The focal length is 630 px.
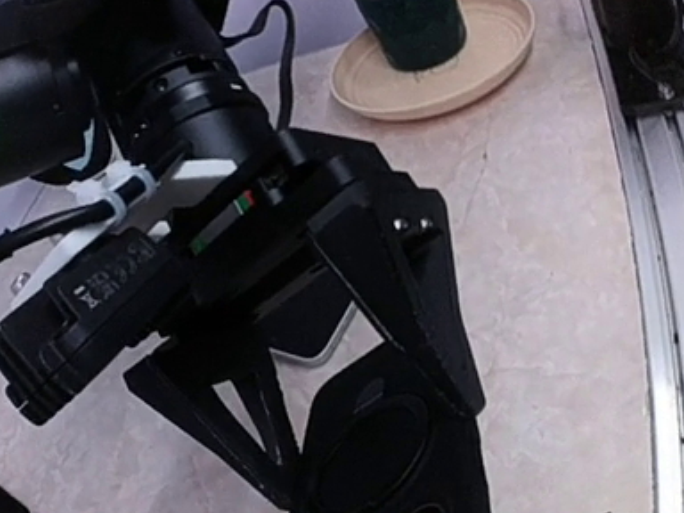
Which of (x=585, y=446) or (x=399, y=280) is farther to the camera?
(x=585, y=446)

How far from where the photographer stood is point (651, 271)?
0.34m

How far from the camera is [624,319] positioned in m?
0.33

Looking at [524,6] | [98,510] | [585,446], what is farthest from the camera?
[524,6]

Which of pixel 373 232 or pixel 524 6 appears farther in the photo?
pixel 524 6

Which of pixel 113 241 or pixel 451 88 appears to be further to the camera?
pixel 451 88

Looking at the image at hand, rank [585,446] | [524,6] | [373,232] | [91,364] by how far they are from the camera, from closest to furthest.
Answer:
[91,364], [373,232], [585,446], [524,6]

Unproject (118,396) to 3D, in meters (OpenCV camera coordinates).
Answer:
(-0.172, 0.109, 0.458)

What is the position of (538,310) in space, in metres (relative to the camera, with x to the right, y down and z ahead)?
(0.115, 0.031, 0.354)

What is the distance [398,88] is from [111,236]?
0.45 meters

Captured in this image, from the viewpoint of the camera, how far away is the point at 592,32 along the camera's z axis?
1.651 ft

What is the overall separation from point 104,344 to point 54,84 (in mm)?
119

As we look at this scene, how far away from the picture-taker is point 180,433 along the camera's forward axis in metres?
0.41

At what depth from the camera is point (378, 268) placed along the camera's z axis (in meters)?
0.18

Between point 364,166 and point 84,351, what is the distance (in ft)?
0.30

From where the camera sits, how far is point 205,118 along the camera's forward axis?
20.9 cm

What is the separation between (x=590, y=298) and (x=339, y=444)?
0.640 feet

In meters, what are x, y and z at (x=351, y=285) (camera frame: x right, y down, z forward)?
(0.003, 0.008, 0.179)

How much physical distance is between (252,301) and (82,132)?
3.61 inches

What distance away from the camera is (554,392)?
12.44 inches

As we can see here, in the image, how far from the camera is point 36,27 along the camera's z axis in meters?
0.20

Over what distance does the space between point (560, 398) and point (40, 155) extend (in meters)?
0.27

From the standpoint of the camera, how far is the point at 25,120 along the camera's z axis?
0.671 feet
